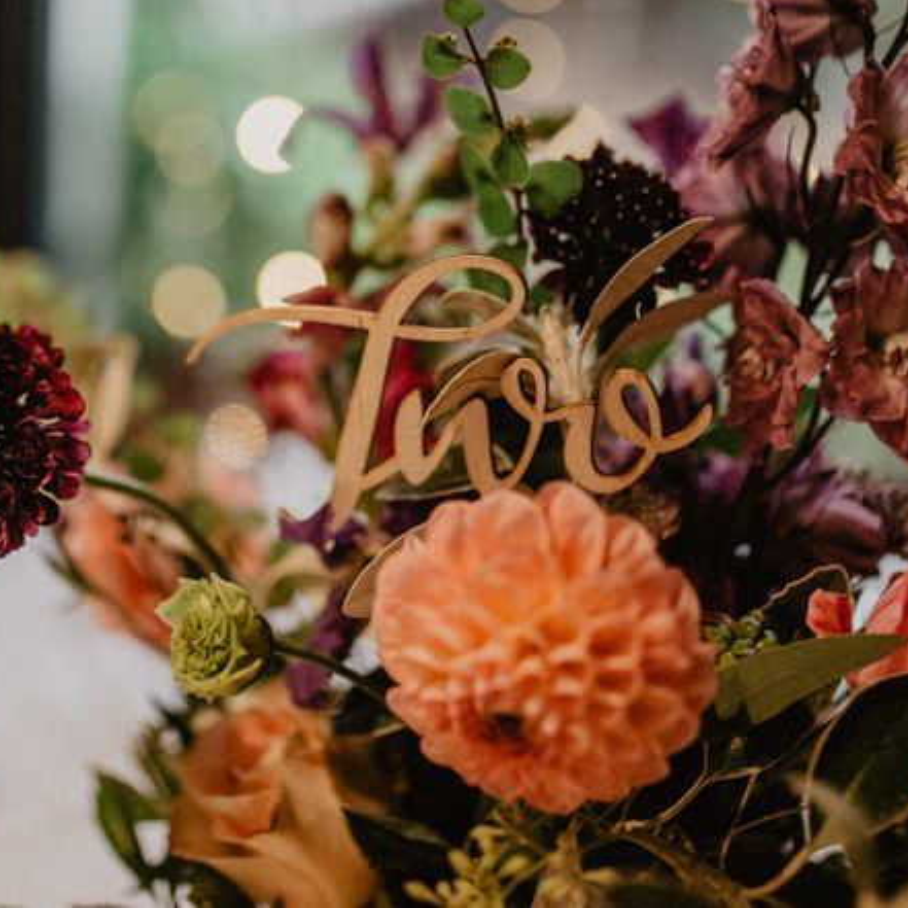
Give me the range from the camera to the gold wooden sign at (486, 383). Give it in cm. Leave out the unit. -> 60.7
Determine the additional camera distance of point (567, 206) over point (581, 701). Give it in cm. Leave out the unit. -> 10.1
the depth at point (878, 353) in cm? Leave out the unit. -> 59.4
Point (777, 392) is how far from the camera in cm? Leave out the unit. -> 59.9
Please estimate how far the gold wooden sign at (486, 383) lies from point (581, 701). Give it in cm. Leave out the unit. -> 11.1
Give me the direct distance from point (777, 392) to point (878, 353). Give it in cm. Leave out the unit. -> 2.6
